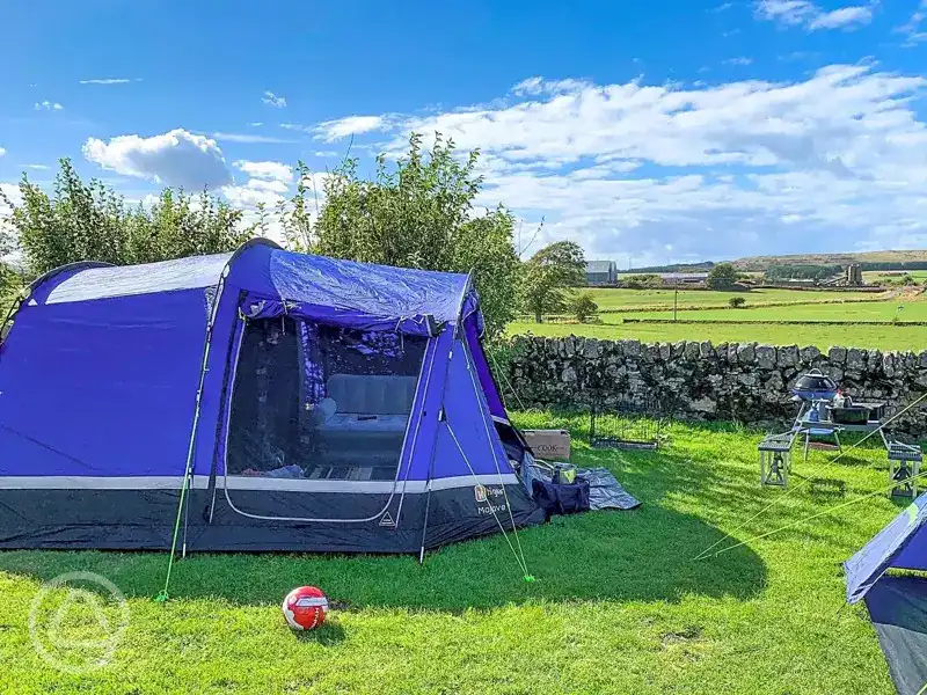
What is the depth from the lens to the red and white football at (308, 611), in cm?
409.4
